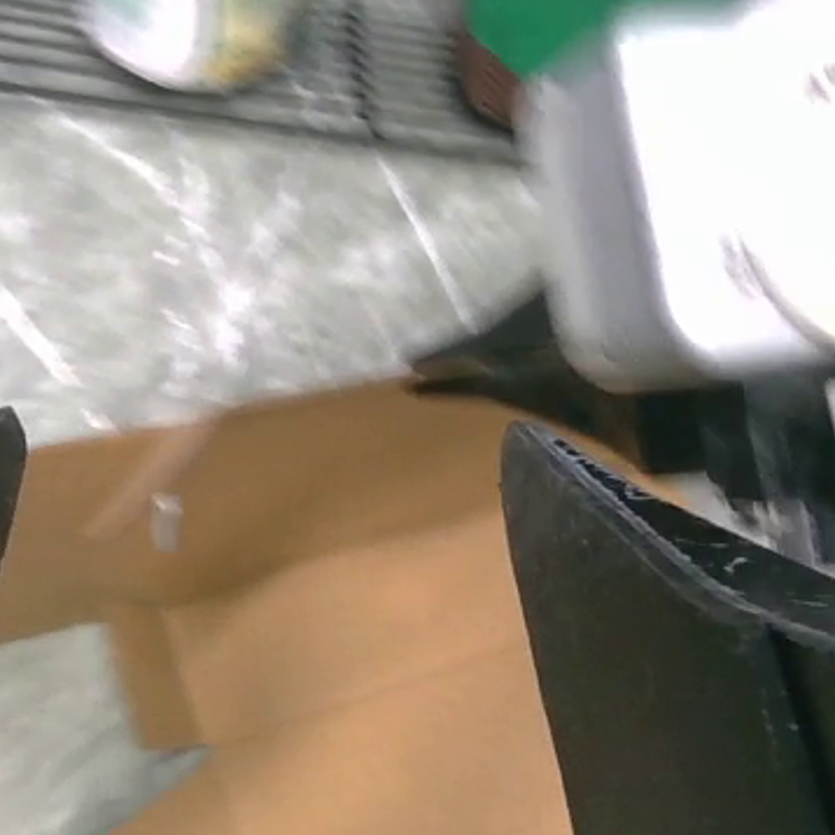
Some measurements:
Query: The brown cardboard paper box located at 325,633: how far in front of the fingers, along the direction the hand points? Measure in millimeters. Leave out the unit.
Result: 38
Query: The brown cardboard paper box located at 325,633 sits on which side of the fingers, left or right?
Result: right
